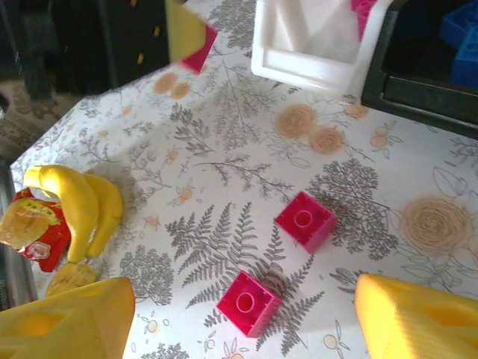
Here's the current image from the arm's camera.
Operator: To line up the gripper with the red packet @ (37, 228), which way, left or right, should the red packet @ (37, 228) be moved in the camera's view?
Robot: right
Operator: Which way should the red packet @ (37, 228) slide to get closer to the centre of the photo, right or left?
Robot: right
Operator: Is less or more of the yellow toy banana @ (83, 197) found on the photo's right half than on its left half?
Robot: less
